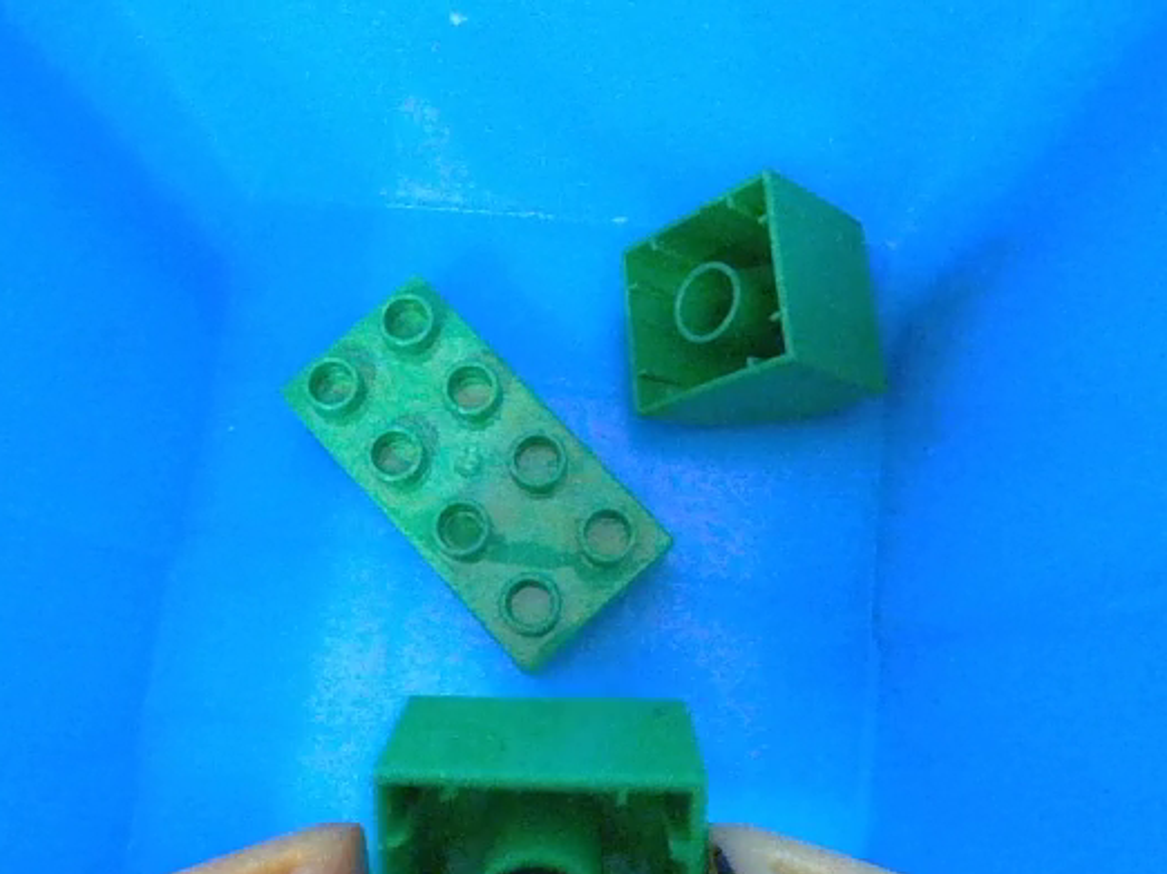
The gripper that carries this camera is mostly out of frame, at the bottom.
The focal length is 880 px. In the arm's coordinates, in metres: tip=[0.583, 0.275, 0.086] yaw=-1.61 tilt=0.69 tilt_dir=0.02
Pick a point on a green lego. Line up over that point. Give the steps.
Green lego: at (537, 821)
Spot straight below the gripper: (533, 870)
Gap right in the picture: about 0.001 m
Gap up in the picture: about 0.005 m
Picture right, in the arm's axes = (cos(yaw), sin(yaw)) = (cos(-1.61), sin(-1.61)) = (-0.039, -0.999)
Picture up, in the arm's axes = (-sin(yaw), cos(yaw)) = (0.999, -0.039)
Move = gap right * picture right + gap up * picture up = 0.001 * (-0.039, -0.999) + 0.005 * (0.999, -0.039) = (0.005, -0.001) m
Target = tip + move = (0.583, 0.275) + (0.005, -0.001) = (0.588, 0.274) m
Length of the move = sqrt(0.005^2 + (-0.001)^2) = 0.005 m
Lined up to begin with (within 0.02 m)? 0.005 < 0.02, so yes
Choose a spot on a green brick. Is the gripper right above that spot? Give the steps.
Green brick: at (508, 504)
Spot straight below the gripper: (533, 870)
Gap right in the picture: about -0.005 m
Gap up in the picture: about 0.050 m
Picture right, in the arm's axes = (cos(yaw), sin(yaw)) = (cos(-1.61), sin(-1.61)) = (-0.039, -0.999)
Picture up, in the arm's axes = (-sin(yaw), cos(yaw)) = (0.999, -0.039)
Move = gap right * picture right + gap up * picture up = -0.005 * (-0.039, -0.999) + 0.050 * (0.999, -0.039) = (0.050, 0.003) m
Target = tip + move = (0.583, 0.275) + (0.050, 0.003) = (0.633, 0.278) m
Length of the move = sqrt(0.050^2 + 0.003^2) = 0.050 m
Lined up (within 0.02 m)? 0.050 >= 0.02, so no
